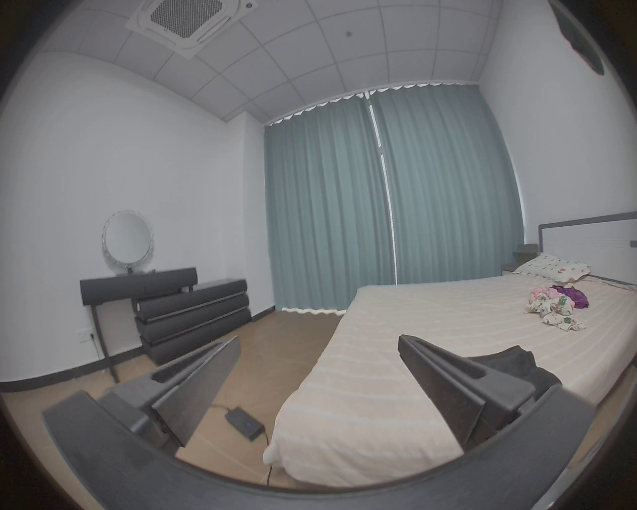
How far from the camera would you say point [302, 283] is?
2.30 m
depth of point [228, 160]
2.04 m
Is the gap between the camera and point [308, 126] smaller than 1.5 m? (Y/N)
N
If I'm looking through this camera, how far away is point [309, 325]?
1.85 m
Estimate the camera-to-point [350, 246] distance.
2.03 m
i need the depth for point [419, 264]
1.74 m
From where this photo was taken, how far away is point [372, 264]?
1.94 m
